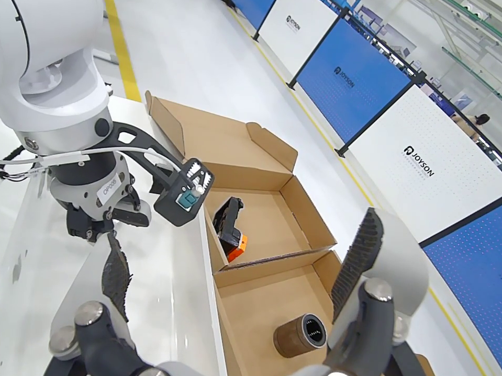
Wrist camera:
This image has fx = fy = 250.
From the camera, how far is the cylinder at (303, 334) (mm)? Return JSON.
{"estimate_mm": 361}
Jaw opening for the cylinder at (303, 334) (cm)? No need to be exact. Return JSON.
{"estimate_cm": 5}
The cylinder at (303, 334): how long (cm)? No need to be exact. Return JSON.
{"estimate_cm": 8}
